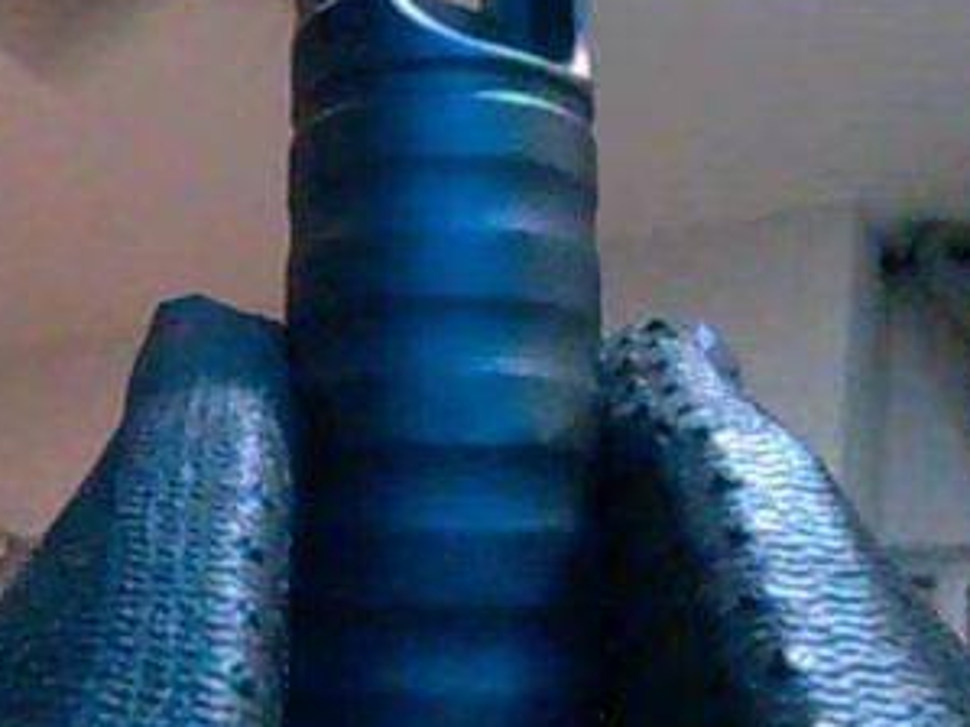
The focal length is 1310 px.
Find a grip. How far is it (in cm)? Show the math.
Pixel: (446, 274)
Edges: (296, 139), (588, 139)
Size in pixels = 588 − 296 = 292 px
Physical size ≈ 2.1 cm
Depth = focal length × physical size ÷ size in pixels = 1310 × 2.1 ÷ 292 = 9.4 cm
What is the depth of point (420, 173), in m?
0.09
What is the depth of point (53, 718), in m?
0.06
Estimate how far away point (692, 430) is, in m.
0.08
